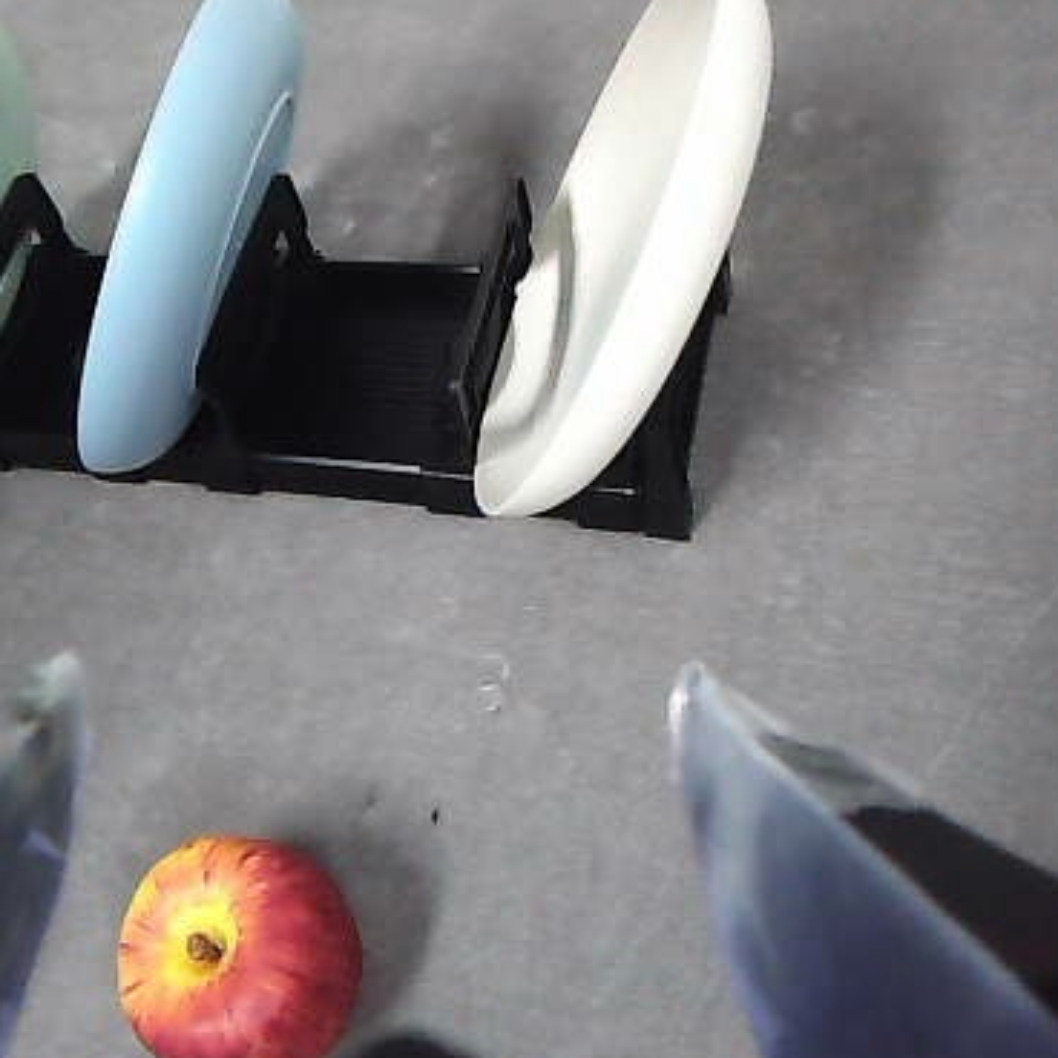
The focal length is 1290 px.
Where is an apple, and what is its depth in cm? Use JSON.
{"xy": [240, 958], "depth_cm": 37.2}
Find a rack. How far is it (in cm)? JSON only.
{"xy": [363, 383], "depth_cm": 54.7}
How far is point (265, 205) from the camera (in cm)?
51.3
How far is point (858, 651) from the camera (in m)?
0.434
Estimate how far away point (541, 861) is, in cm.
42.4
